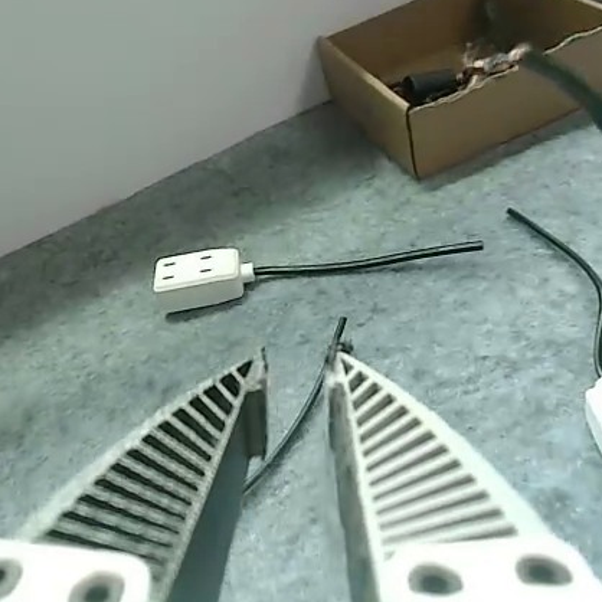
Tip to tip, the plug at (203,278) measures about 56 millimetres.
To grasp the plug at (203,278), the gripper must open about 32 millimetres.
